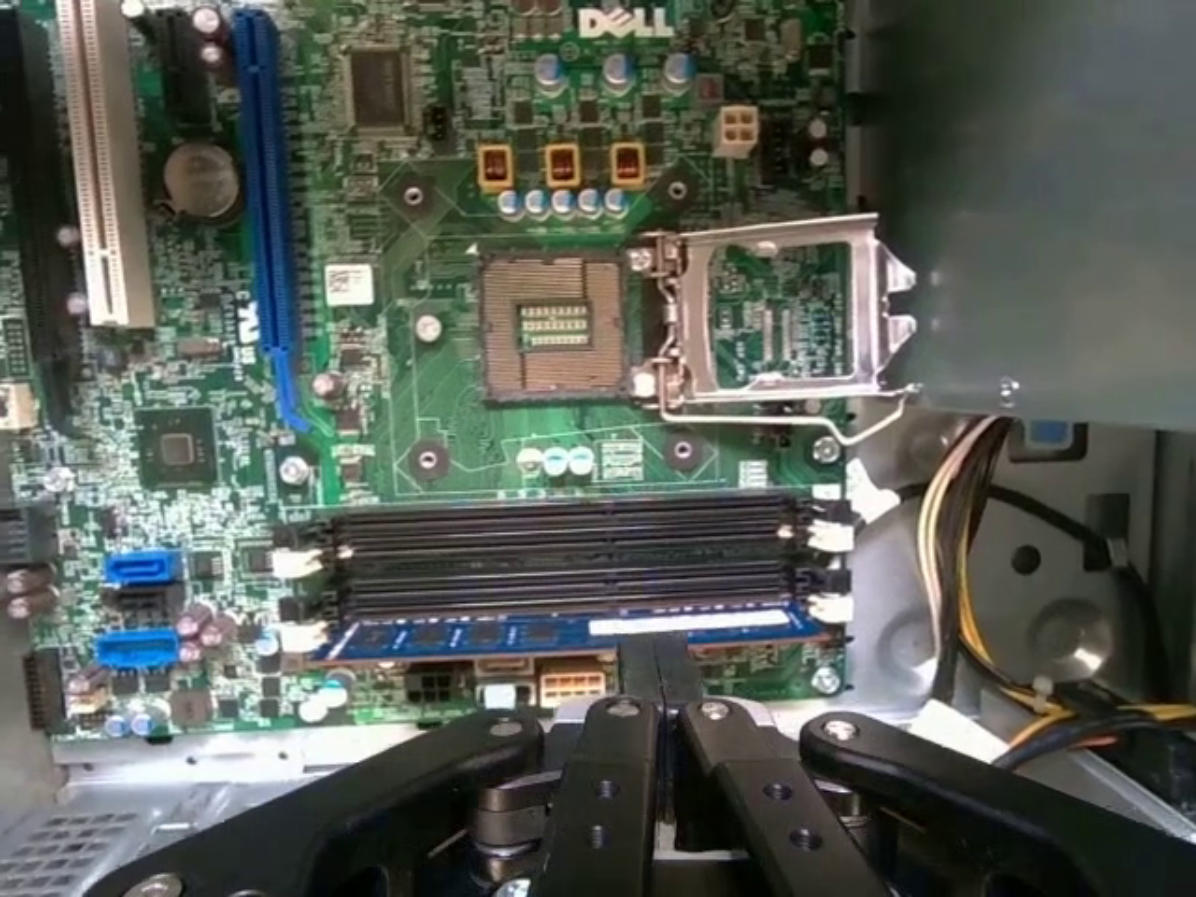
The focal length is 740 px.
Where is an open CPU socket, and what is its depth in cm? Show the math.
Location: (552, 326)
Edge pixels: (550, 255), (553, 399)
Size in the image = √((553 − 550)² + (399 − 255)²) = 144 px
Physical size ≈ 4.1 cm
Distance = focal length × physical size / size in the image = 740 × 4.1 / 144 = 21.1 cm
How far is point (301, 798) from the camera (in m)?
0.091
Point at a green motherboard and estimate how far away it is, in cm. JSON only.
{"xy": [447, 410], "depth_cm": 21.6}
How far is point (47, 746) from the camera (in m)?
0.224
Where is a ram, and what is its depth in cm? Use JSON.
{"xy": [559, 630], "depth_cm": 20.4}
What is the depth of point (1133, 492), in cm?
24.0
